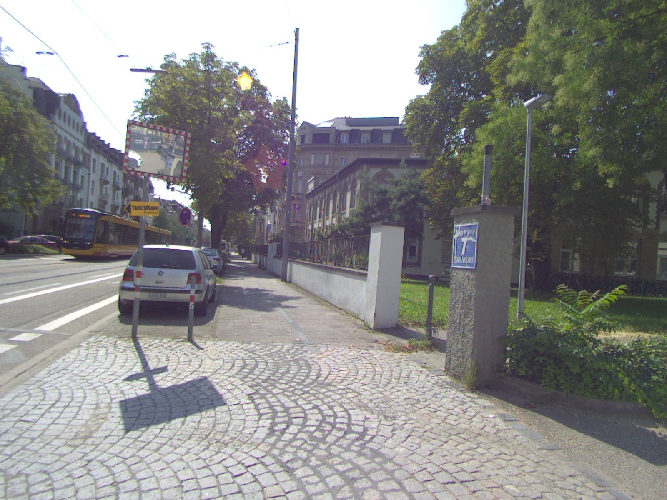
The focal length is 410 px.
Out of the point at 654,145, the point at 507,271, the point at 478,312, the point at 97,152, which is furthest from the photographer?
the point at 97,152

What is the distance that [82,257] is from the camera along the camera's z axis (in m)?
27.5

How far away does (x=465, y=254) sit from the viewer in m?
4.72

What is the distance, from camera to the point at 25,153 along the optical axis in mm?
28130

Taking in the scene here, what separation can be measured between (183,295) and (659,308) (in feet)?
44.6

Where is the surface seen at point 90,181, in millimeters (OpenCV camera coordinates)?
(-41245, -11211, 67695)

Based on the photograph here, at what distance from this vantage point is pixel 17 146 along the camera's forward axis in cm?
2772

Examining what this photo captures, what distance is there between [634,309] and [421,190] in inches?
438

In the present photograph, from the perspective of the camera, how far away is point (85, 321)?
6.91 meters

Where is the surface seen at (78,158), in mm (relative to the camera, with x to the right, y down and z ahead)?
(-38277, -13145, 59750)

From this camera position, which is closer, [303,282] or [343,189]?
[303,282]

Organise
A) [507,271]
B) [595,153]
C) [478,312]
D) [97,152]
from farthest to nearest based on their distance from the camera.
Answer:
1. [97,152]
2. [507,271]
3. [595,153]
4. [478,312]

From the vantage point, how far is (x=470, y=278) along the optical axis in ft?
15.2

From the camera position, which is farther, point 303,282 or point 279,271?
point 279,271

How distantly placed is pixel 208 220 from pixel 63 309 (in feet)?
92.1

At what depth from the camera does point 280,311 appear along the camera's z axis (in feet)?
28.7

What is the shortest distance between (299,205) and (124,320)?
170 feet

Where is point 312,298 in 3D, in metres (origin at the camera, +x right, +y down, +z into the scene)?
(-0.61, 1.31, 11.47)

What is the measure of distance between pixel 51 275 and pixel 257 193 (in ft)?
67.3

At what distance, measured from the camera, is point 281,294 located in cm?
1222

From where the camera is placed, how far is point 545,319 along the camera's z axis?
9.27 meters

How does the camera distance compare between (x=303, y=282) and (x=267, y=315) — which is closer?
(x=267, y=315)

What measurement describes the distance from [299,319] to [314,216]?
1399 inches
